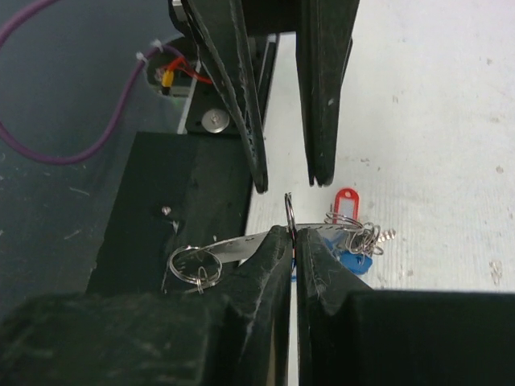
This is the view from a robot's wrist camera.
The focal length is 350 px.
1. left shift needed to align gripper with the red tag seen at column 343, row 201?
no
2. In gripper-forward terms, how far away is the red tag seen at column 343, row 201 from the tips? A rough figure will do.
approx. 13 cm
